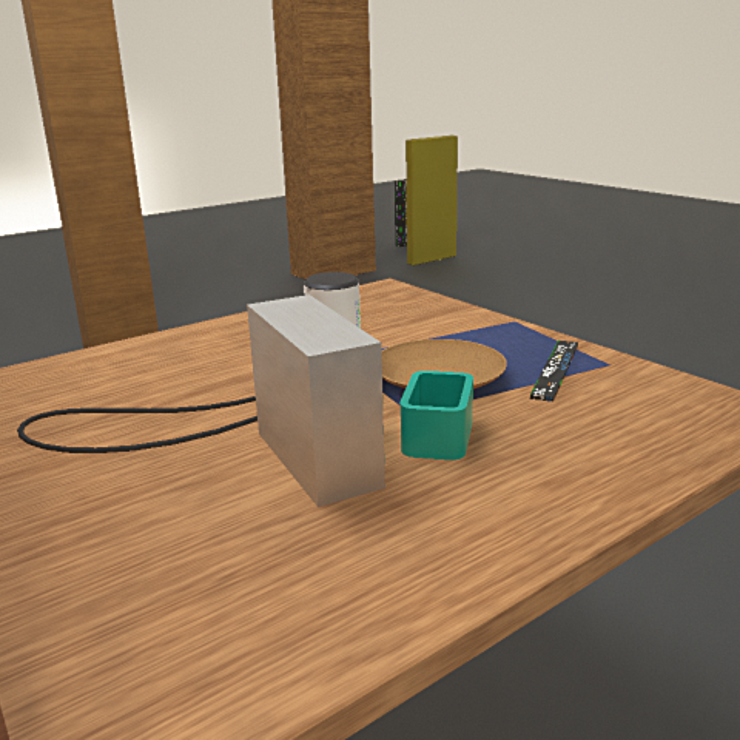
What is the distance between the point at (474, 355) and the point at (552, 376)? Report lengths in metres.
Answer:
0.11 m.
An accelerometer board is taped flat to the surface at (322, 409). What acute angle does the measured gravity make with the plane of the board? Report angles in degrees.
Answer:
0 deg.
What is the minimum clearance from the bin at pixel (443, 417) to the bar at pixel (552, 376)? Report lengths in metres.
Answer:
0.09 m.
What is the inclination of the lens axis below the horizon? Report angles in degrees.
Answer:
22 deg.
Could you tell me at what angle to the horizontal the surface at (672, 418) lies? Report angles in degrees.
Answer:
0 deg.
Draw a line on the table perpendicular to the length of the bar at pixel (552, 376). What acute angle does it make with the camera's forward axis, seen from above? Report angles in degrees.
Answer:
68 deg.
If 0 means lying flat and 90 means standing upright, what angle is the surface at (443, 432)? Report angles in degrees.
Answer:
90 deg.
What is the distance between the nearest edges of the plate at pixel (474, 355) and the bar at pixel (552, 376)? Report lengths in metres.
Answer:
0.04 m.
